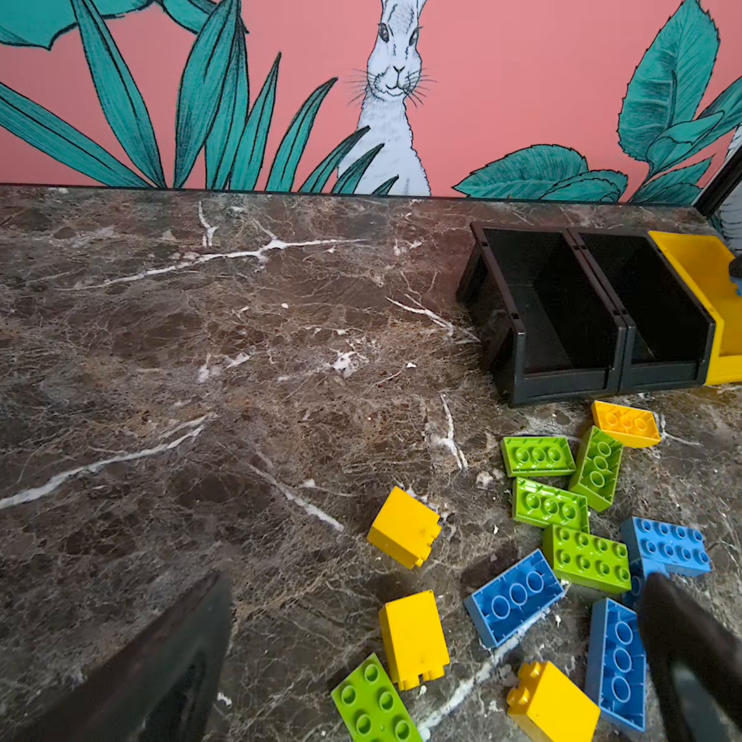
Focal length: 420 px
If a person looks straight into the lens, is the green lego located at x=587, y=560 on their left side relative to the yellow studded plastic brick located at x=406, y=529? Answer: yes
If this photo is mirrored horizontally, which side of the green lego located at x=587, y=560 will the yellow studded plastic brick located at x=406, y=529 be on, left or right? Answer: right
